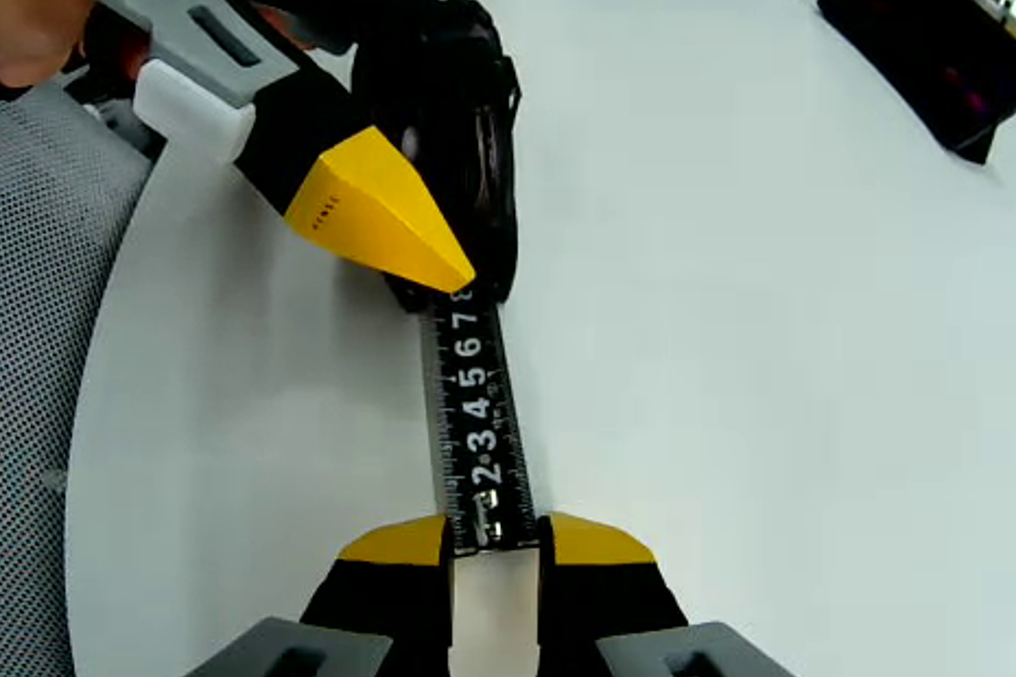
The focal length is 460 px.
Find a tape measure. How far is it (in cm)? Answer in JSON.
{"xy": [483, 483], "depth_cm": 11.2}
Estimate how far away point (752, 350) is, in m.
0.16
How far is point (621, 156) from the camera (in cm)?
21.3
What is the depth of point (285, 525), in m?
0.13
